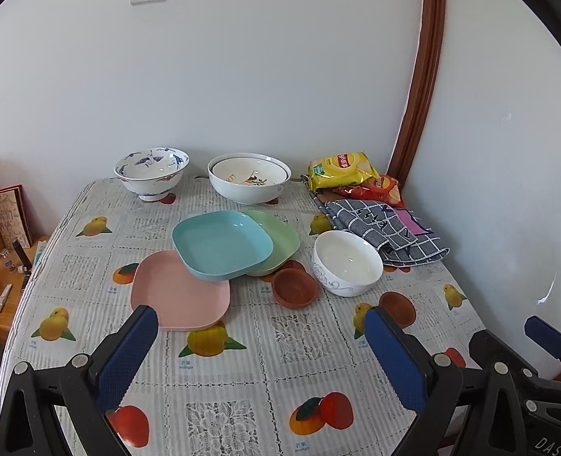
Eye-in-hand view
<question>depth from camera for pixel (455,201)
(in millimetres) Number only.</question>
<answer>589</answer>
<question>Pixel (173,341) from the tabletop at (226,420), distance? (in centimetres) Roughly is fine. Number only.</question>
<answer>13</answer>
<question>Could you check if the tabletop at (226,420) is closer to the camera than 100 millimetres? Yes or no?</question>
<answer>no</answer>
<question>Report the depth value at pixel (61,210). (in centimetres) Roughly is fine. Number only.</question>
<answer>56</answer>
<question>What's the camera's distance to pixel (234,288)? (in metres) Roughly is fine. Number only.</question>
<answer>0.37</answer>
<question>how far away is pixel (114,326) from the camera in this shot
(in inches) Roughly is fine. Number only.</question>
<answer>10</answer>
